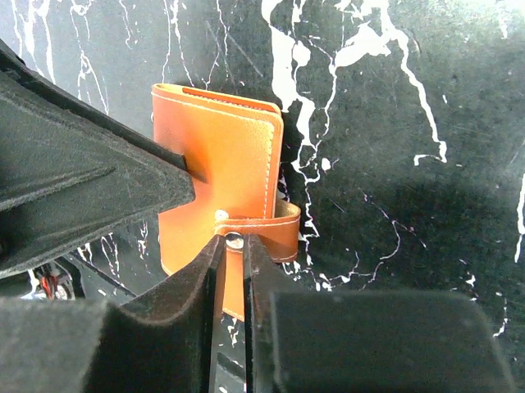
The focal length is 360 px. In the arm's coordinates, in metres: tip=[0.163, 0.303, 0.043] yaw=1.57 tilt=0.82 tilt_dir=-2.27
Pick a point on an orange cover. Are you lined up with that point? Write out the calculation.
Orange cover: pixel (216, 127)
Where the gripper would land, going straight down: (238, 238)
Gap right in the image ≈ -0.016 m
Gap up in the image ≈ 0.045 m
Image right, in the arm's axes = (cos(yaw), sin(yaw)) = (cos(1.57), sin(1.57)) = (0.001, 1.000)
Image up, in the arm's axes = (-sin(yaw), cos(yaw)) = (-1.000, 0.001)
Move = gap right · image right + gap up · image up = -0.016 · (0.001, 1.000) + 0.045 · (-1.000, 0.001) = (-0.045, -0.016) m
Goal = tip + move = (0.163, 0.303) + (-0.045, -0.016) = (0.118, 0.287) m
Distance to move = √((-0.045)² + (-0.016)²) = 0.048 m
Lined up (within 0.02 m)? 0.048 ≥ 0.02, so no
